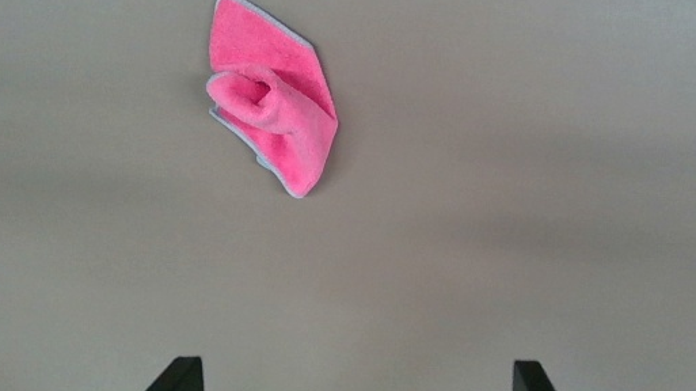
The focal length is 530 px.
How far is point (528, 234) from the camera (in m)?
0.60
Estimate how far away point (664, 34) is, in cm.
53.0
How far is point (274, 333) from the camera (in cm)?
62.9
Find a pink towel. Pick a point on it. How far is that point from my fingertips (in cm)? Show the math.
Where the fingertips would meet: at (363, 372), depth ≈ 16.4 cm
Pink towel: at (269, 94), depth ≈ 45.4 cm
Forward = object depth - fingertip depth = 45.4 - 16.4 = 29.0 cm
Right of the fingertips ≈ -10.1 cm
Down from the fingertips ≈ -13.5 cm
Distance = √(forward² + right² + down²) = √(29.0² + (-10.1)² + (-13.5)²) = 33.5 cm
